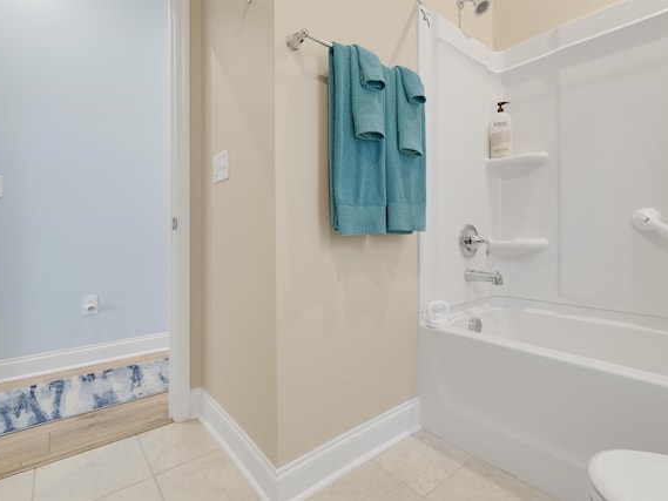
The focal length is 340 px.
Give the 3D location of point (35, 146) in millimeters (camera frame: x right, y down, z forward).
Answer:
(-1799, -630, 1971)

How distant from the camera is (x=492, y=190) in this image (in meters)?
2.00

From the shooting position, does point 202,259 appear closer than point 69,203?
Yes

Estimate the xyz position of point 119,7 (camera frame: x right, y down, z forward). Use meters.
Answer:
(-1.44, -1.63, 2.21)

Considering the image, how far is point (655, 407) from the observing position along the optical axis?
973mm

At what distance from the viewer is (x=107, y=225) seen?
7.31ft

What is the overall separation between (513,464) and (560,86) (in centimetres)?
179

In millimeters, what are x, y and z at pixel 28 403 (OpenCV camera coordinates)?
(-1584, 791, 1694)

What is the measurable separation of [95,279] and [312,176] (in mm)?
1881

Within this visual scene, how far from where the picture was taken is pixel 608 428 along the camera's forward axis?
3.43ft

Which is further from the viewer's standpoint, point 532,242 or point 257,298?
point 532,242

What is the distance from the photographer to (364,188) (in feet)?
4.00

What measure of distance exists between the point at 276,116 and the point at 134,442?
1457 millimetres

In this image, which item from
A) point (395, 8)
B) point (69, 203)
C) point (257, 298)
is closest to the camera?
point (257, 298)

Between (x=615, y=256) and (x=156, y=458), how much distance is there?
2.20 m

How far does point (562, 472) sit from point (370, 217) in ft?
3.47

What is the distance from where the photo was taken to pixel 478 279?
1.80 meters

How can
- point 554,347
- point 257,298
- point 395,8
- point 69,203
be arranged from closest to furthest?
point 257,298 < point 395,8 < point 554,347 < point 69,203

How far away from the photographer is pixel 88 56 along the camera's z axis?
2.13 m

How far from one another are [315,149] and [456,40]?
117 cm

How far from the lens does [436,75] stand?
5.42 feet

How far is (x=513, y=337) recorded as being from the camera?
74.2 inches

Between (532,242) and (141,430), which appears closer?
(141,430)
